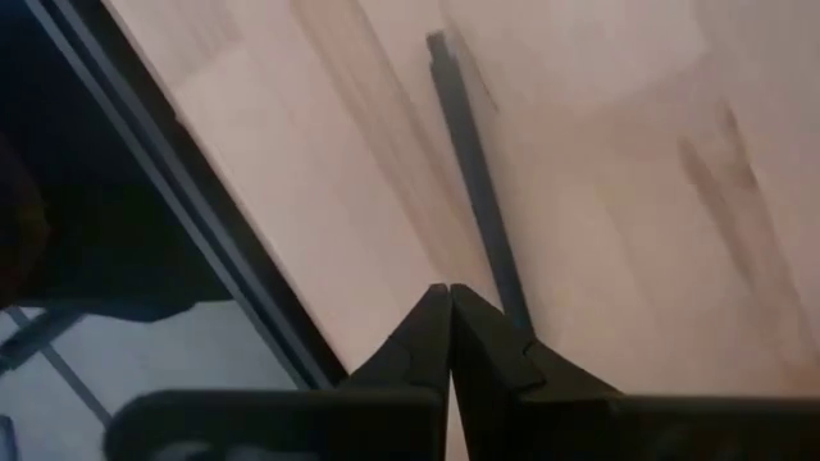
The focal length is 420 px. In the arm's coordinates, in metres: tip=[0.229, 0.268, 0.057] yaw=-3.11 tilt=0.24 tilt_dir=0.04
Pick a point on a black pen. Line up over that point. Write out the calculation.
Black pen: pixel (473, 173)
Spot straight below the gripper: (475, 219)
Error right in the image ≈ -0.001 m
Error up in the image ≈ 0.019 m
Image right, in the arm's axes = (cos(yaw), sin(yaw)) = (cos(-3.11), sin(-3.11)) = (-1.000, -0.032)
Image up, in the arm's axes = (-sin(yaw), cos(yaw)) = (0.032, -1.000)
Move = error right * image right + error up * image up = -0.001 * (-1.000, -0.032) + 0.019 * (0.032, -1.000) = (0.002, -0.019) m
New position = tip + move = (0.229, 0.268) + (0.002, -0.019) = (0.231, 0.249) m
Length of the move = sqrt(0.002^2 + (-0.019)^2) = 0.019 m
Lined up before the move (within 0.02 m)? 0.019 < 0.02, so yes
